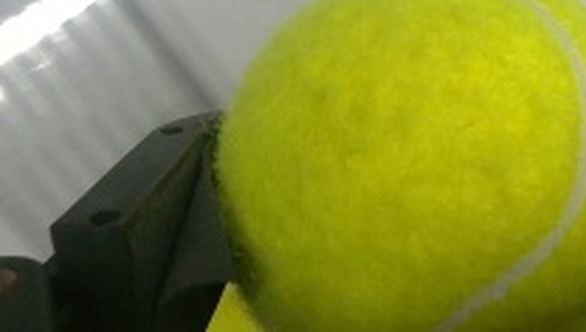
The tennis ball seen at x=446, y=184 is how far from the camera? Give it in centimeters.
7.6 centimeters from the camera.
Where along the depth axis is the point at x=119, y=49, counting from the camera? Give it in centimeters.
Roughly 23.5 centimeters.
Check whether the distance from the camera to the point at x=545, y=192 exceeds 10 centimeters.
No.
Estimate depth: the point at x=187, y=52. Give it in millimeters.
It's roughly 232 millimeters from the lens.
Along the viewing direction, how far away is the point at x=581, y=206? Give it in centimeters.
Maybe 7.4 centimeters.
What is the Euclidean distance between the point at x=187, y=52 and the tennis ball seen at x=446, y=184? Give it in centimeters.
About 17.2 centimeters.
